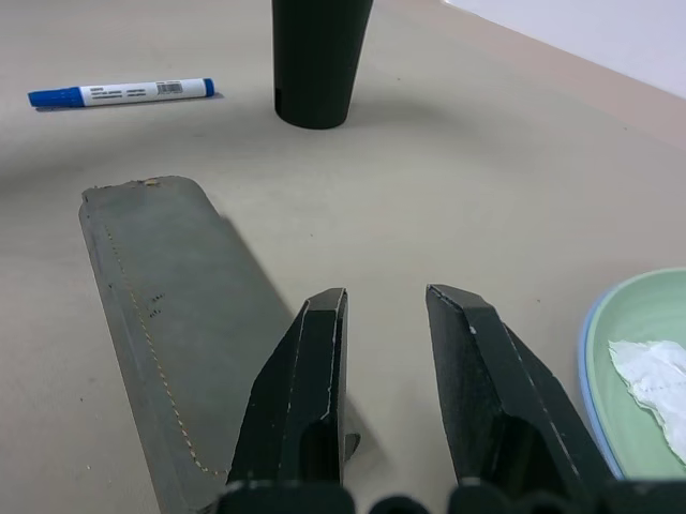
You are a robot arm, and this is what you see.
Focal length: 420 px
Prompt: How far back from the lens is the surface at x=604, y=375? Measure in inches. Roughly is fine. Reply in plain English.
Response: 6 inches from the camera.

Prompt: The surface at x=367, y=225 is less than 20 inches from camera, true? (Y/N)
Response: Y

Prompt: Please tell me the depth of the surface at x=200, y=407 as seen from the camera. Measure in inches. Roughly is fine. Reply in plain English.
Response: Roughly 5 inches from the viewpoint.

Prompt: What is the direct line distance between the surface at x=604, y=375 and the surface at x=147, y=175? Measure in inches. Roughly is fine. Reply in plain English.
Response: Roughly 10 inches in a straight line.

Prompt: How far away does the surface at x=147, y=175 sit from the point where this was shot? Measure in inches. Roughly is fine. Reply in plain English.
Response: Estimated at 10 inches.

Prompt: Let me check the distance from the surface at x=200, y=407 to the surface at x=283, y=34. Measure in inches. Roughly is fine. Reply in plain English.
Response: About 10 inches apart.

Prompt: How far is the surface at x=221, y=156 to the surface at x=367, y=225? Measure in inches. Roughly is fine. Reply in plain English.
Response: Around 4 inches, point to point.

